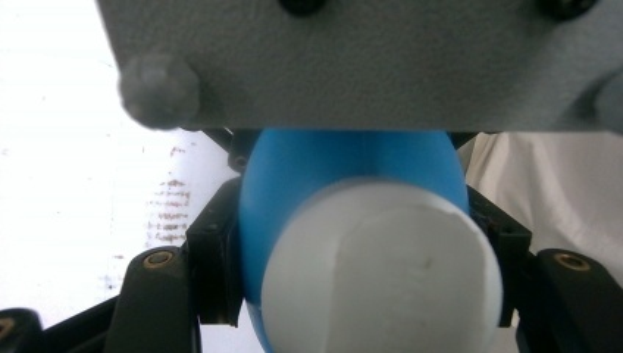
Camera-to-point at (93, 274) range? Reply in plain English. 13 inches from the camera.
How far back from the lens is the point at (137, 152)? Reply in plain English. Around 13 inches.
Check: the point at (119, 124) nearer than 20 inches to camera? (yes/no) yes
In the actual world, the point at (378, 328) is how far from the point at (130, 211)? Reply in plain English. Just about 13 inches.
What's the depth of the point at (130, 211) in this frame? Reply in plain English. Estimated at 13 inches.
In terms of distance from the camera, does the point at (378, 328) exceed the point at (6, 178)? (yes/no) no
